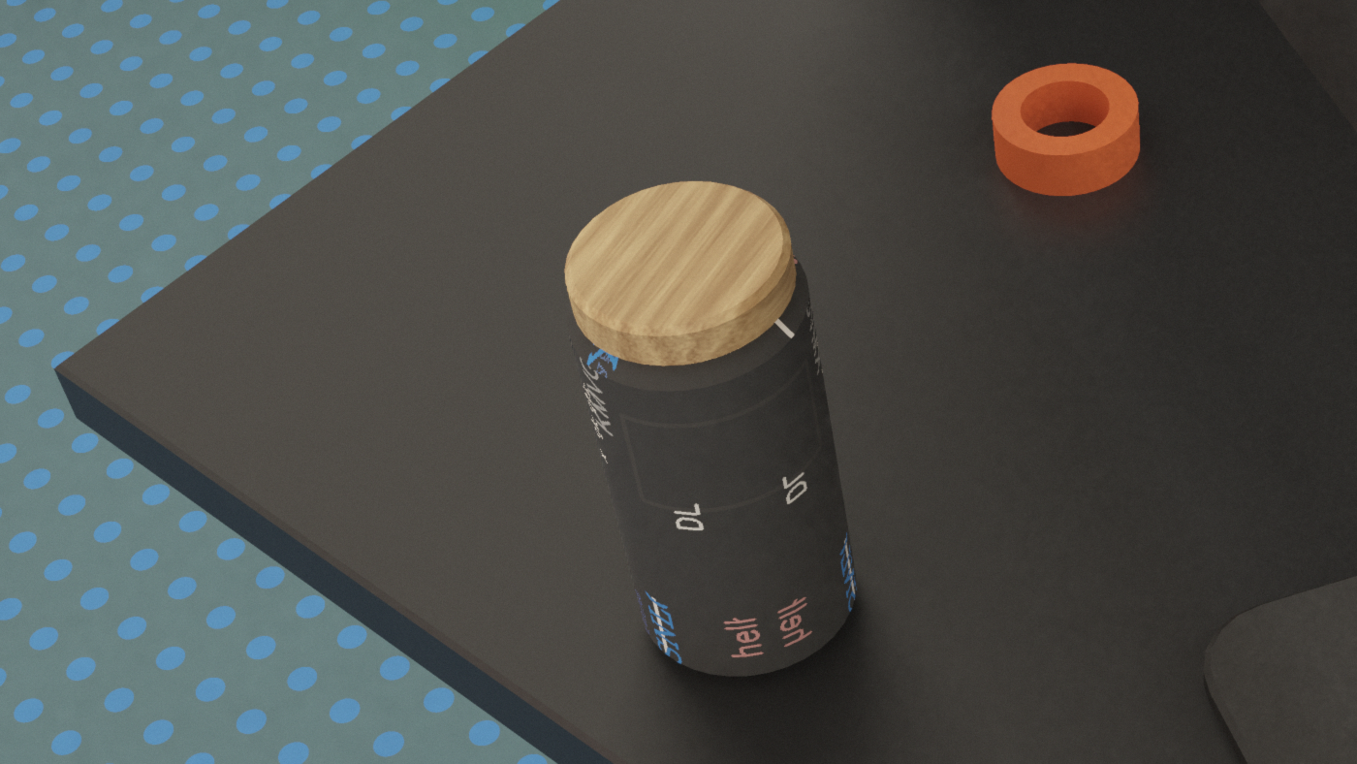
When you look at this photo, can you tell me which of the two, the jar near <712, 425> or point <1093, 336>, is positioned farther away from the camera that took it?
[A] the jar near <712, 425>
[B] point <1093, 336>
B
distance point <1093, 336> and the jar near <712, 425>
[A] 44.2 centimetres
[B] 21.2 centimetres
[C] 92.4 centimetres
B
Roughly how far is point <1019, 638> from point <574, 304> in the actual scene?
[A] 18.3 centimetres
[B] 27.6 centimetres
A
